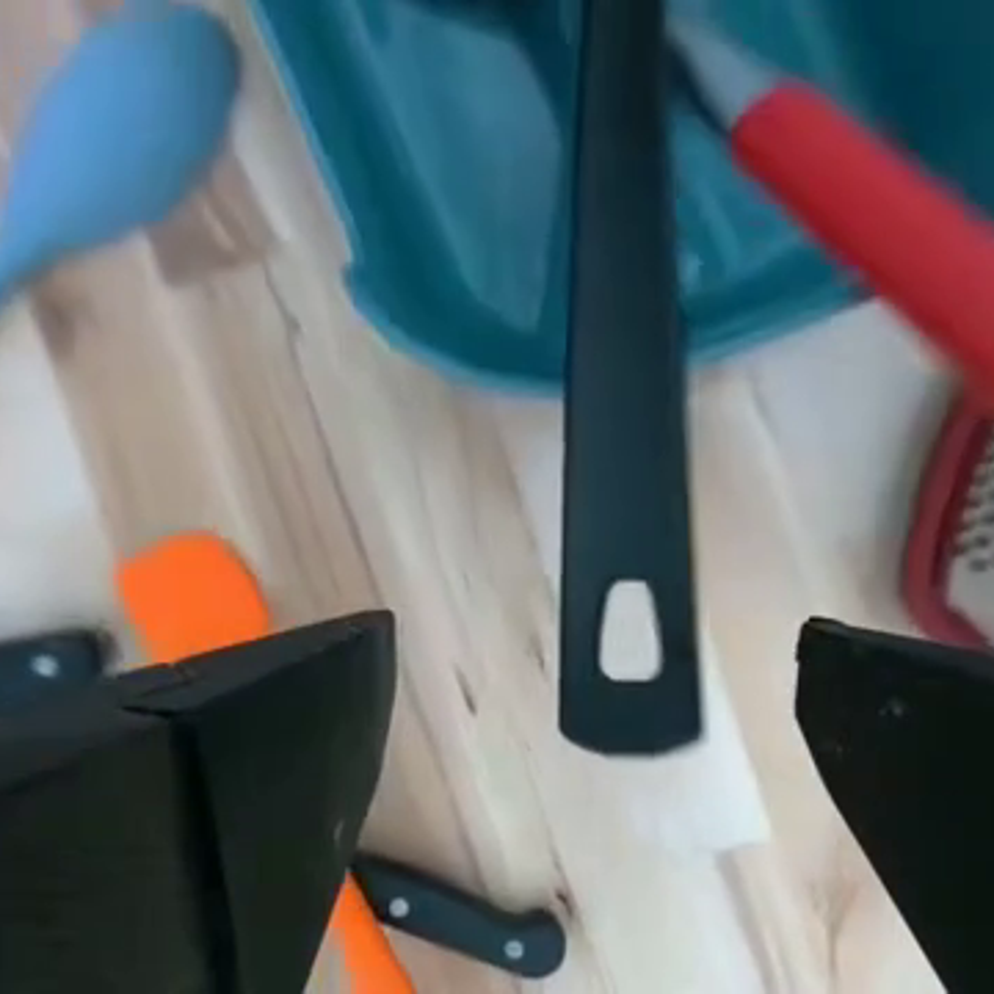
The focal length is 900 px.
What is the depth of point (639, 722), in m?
0.146
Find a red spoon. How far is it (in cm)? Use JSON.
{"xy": [965, 291], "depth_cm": 14.4}
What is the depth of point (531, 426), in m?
0.291
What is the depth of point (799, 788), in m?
0.296
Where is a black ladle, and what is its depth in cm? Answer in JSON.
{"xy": [611, 360], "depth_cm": 16.3}
